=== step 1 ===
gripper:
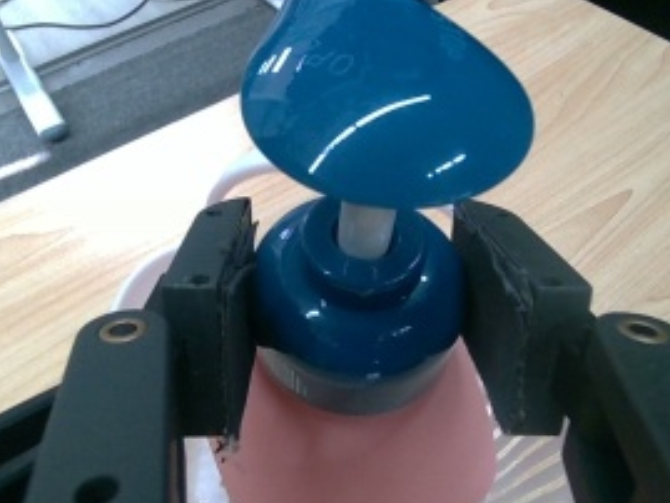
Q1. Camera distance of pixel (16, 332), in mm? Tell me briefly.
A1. 262 mm or so.

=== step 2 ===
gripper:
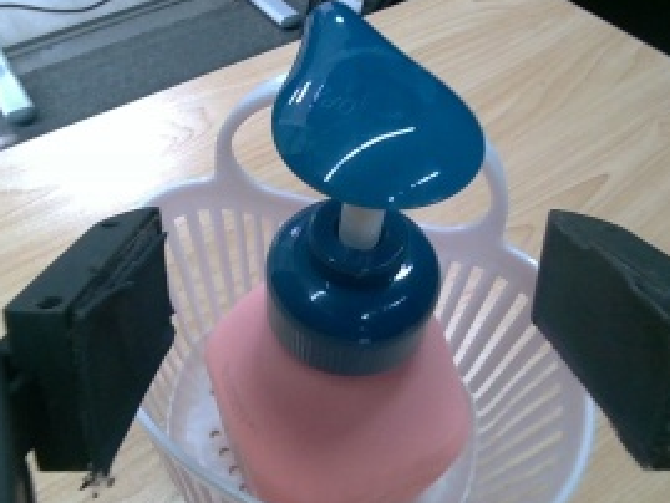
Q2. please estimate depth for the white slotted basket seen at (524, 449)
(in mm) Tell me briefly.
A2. I'd say 169 mm.

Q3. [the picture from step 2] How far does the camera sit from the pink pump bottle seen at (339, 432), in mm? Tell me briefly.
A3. Around 124 mm.

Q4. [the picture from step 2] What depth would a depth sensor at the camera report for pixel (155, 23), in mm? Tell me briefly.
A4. It's about 1532 mm away.

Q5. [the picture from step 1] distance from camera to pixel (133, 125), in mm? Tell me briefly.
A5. The camera is 1321 mm from pixel (133, 125).

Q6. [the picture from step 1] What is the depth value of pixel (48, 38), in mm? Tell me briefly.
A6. Roughly 1545 mm.

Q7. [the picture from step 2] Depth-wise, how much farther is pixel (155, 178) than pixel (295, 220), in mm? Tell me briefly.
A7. Estimated 188 mm.

